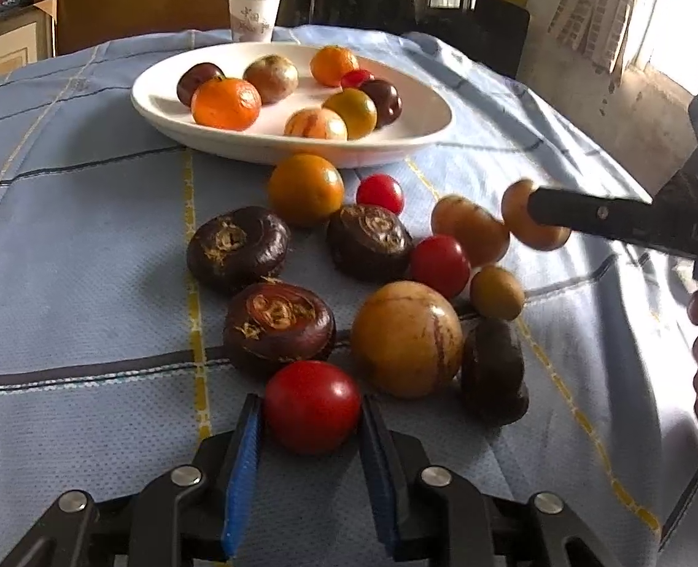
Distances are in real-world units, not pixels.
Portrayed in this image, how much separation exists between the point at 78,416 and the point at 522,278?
0.24 metres

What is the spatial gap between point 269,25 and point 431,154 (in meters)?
0.33

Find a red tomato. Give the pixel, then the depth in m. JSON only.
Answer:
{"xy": [311, 405], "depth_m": 0.105}

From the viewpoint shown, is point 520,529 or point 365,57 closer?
point 520,529

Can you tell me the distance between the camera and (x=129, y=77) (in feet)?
1.09

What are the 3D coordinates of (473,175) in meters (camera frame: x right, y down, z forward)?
(0.102, -0.089, 0.289)

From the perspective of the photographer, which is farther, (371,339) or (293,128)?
(293,128)

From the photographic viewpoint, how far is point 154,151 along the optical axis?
0.23 metres

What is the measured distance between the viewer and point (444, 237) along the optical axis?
0.571 ft

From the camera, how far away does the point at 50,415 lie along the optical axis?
10.5 centimetres

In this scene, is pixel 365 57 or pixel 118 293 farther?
pixel 365 57

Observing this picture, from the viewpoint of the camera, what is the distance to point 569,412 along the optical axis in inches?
5.93

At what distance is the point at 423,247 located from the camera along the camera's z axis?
173 mm

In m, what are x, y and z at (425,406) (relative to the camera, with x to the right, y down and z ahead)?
(0.031, 0.047, 0.140)

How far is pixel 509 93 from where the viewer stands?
50.7cm

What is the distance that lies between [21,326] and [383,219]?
18.2 cm

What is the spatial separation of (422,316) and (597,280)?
18.8 centimetres

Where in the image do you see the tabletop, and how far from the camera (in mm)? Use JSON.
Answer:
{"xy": [69, 252], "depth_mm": 158}

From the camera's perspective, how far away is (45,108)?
0.881 ft
